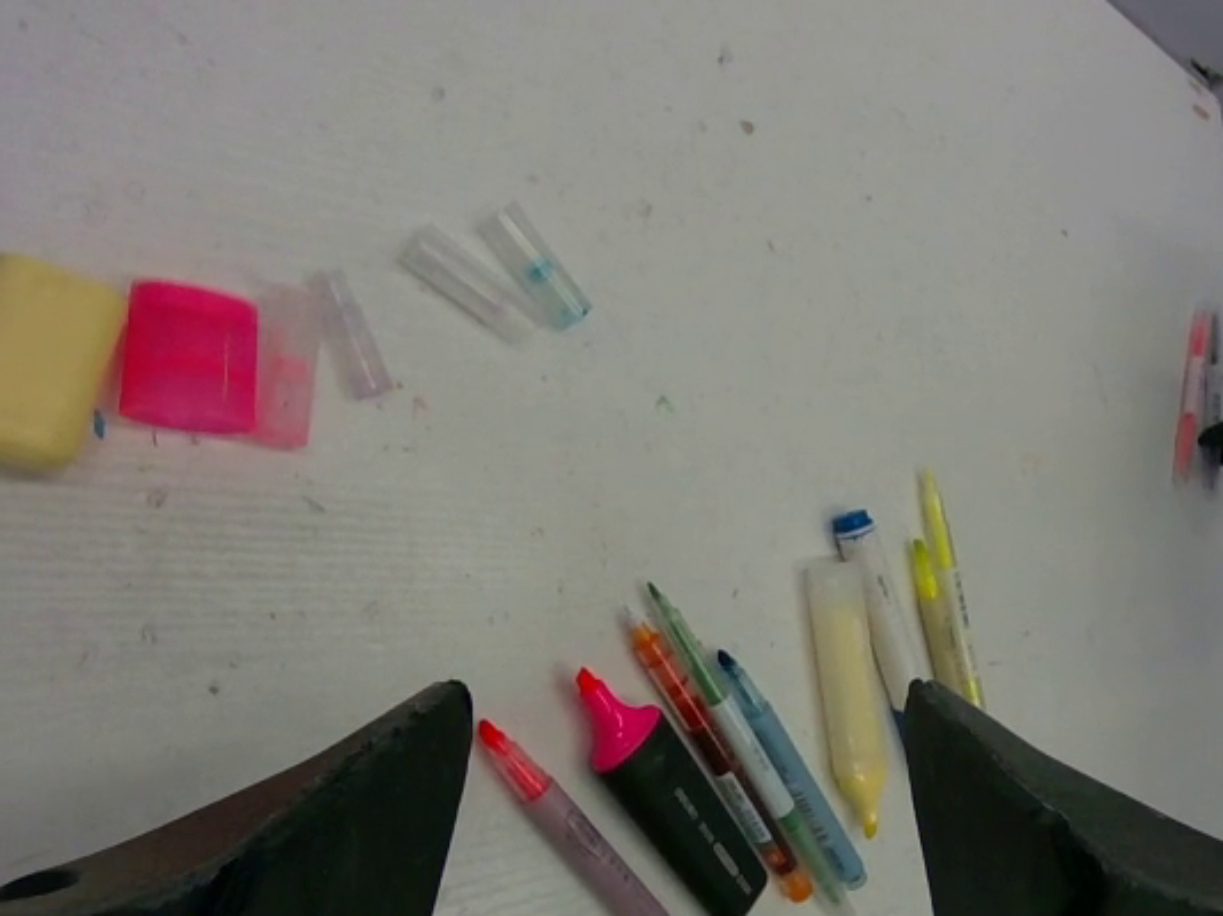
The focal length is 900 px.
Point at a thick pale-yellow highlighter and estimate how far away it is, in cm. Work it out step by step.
Position in the image: (63, 320)
Edge pixels: (63, 269), (63, 464)
Span in the image = 464 - 269 = 195 px
Actual span ≈ 4.0 cm
Distance = focal length * actual span / span in the image = 900 * 4.0 / 195 = 18.5 cm
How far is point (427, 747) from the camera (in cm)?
12.3
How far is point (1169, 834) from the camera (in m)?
0.086
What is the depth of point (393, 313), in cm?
24.2
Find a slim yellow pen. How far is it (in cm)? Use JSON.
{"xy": [951, 584], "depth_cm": 38.3}
